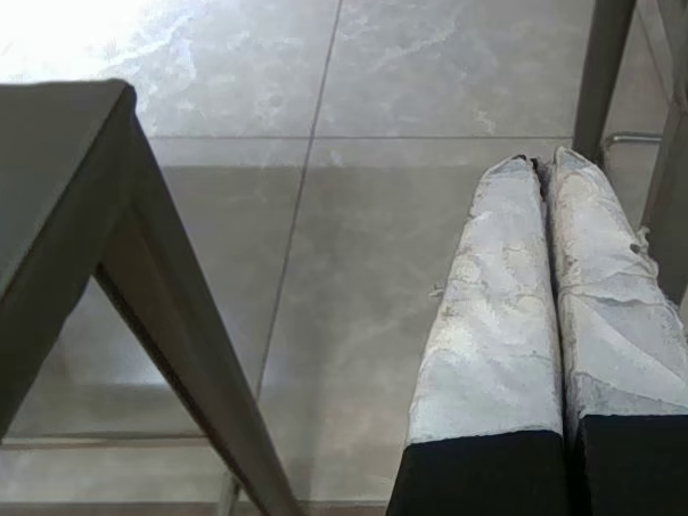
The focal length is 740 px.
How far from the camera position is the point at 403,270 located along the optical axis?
1016 mm

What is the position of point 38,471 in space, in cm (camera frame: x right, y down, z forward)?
(-32.3, 22.8, 87.7)

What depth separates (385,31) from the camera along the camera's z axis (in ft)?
4.62

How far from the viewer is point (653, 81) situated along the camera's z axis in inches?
48.82

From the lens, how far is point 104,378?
0.95 metres

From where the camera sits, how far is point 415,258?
102.6 cm

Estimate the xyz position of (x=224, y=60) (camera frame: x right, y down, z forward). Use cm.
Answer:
(-20.9, -35.9, 138.1)

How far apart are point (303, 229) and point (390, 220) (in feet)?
0.41

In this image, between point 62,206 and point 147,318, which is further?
point 147,318

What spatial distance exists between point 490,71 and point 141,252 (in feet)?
3.32

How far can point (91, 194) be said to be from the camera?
0.34m

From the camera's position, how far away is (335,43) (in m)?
1.40

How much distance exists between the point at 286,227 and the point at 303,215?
0.102 feet

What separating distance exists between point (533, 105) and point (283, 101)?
42.8 cm

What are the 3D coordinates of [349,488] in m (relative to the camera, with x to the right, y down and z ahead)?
(0.009, 0.248, 0.824)

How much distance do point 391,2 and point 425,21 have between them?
9.8 centimetres

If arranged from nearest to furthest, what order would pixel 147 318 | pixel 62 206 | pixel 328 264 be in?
1. pixel 62 206
2. pixel 147 318
3. pixel 328 264

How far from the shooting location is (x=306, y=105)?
1.27 metres

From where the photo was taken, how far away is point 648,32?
1.35 meters

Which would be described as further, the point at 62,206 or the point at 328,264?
the point at 328,264

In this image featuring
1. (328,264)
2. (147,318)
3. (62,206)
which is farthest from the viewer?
(328,264)

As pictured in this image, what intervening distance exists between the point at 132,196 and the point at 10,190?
0.228ft
